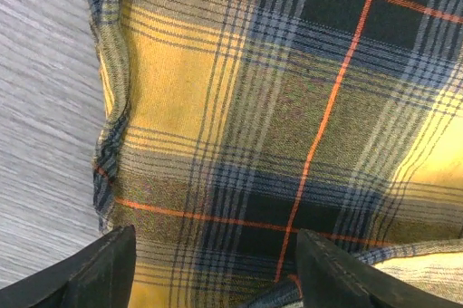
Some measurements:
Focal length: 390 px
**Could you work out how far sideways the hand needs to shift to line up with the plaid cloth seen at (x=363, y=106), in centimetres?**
Right 5.9 centimetres

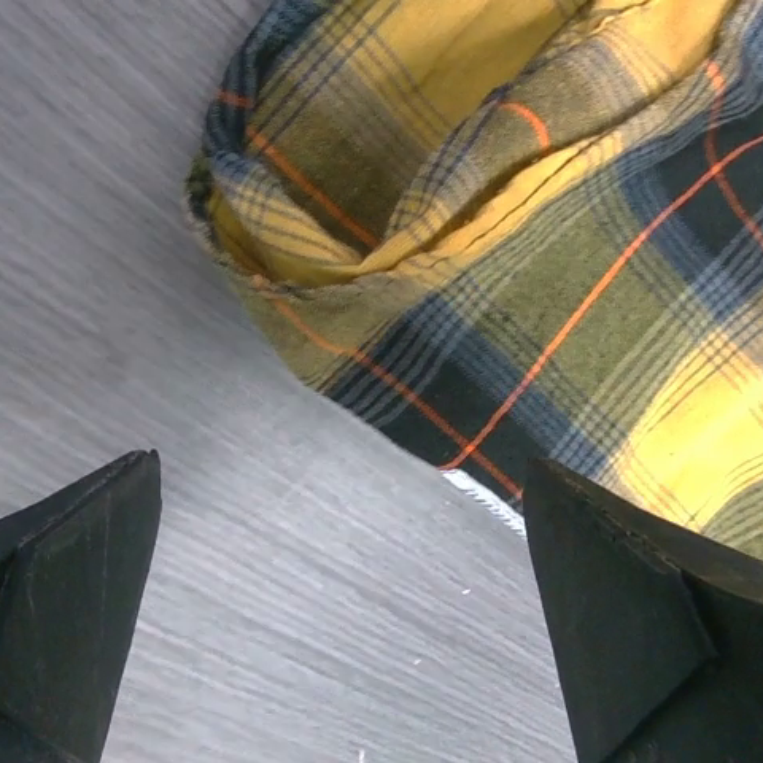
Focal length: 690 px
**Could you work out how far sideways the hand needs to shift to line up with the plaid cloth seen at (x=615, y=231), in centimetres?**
Right 7.3 centimetres

